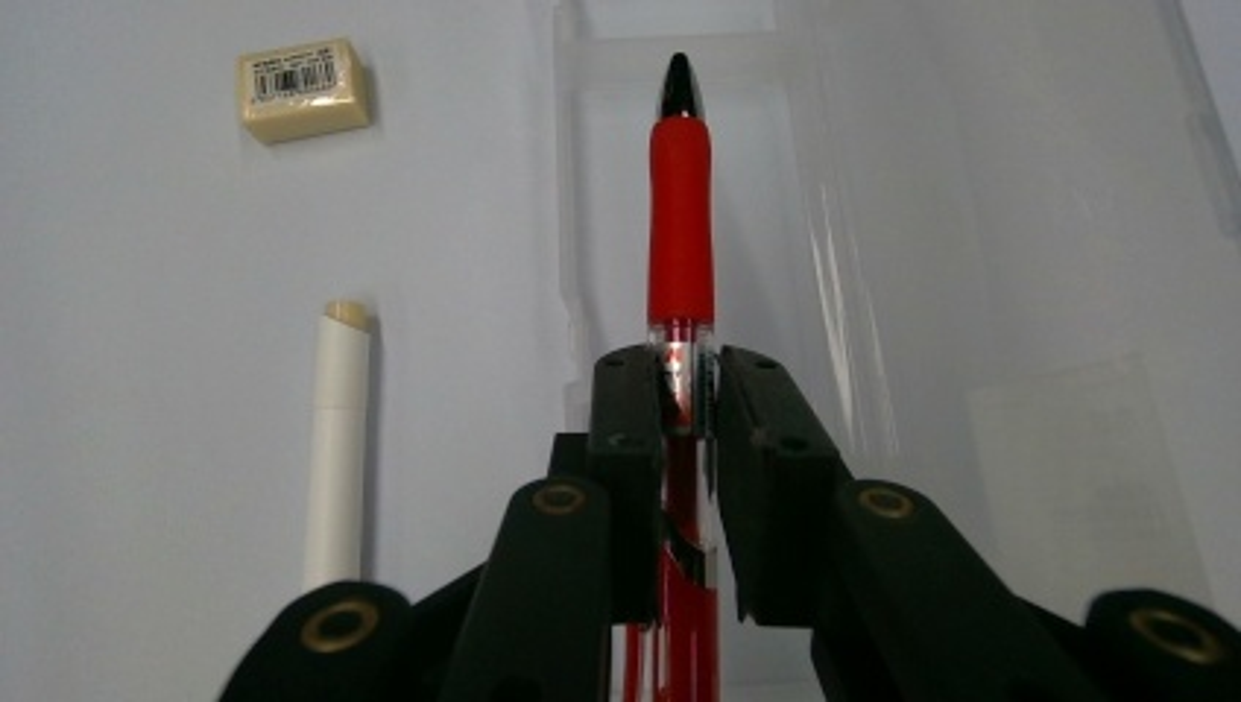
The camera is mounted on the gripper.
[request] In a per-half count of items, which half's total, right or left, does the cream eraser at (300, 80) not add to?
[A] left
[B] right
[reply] [B]
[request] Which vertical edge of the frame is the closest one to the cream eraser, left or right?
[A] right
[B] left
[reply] [B]
